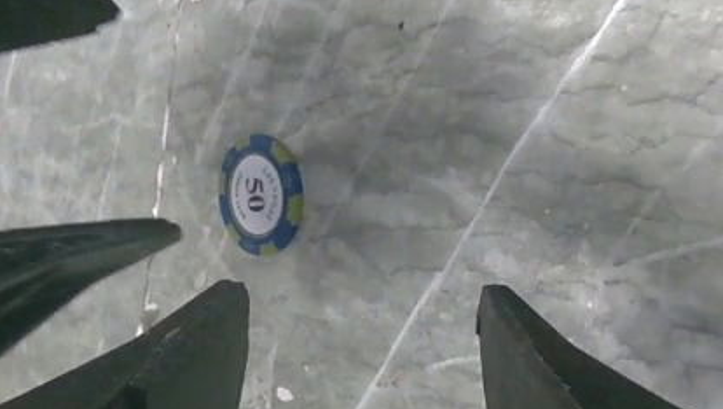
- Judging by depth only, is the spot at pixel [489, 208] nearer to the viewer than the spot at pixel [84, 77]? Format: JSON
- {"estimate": true}
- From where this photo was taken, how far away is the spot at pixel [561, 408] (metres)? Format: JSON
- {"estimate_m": 0.083}
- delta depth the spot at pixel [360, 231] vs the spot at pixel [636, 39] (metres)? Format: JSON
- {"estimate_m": 0.061}
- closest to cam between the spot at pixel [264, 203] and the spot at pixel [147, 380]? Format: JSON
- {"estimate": "spot at pixel [147, 380]"}
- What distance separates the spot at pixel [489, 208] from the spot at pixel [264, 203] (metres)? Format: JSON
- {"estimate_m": 0.085}
